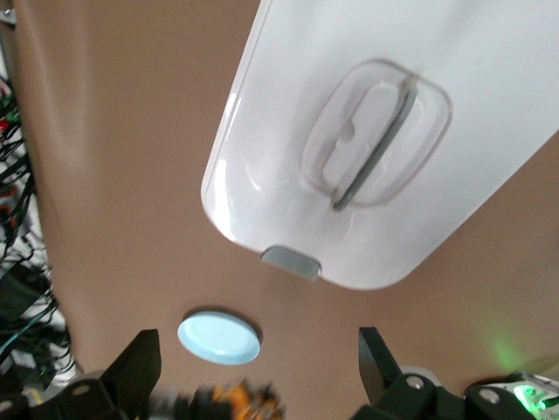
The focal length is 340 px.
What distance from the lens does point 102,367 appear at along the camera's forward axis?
3.079 ft

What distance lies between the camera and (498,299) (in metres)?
0.570

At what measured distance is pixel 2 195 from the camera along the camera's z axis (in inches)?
22.77

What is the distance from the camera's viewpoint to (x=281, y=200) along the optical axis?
1.051 feet

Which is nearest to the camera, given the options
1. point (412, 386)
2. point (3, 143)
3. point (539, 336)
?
point (412, 386)

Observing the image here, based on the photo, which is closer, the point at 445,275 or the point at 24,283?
the point at 445,275

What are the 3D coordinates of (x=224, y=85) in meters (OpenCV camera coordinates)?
(-0.071, -0.155, 0.415)

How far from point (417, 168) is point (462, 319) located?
1.499 feet

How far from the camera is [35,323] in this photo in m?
0.823

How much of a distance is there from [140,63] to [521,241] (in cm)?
58.0

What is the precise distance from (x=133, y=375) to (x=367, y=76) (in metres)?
0.232

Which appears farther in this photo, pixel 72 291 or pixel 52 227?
pixel 72 291

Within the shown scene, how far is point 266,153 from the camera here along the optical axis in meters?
0.294

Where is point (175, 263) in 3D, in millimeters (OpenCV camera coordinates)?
(-196, 97, 627)

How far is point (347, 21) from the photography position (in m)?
0.225

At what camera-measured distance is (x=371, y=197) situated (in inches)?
11.99

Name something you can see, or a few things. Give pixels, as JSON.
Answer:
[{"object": "blurred switch", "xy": [236, 403]}, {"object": "box lid", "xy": [366, 149]}]

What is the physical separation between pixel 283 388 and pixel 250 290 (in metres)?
0.368
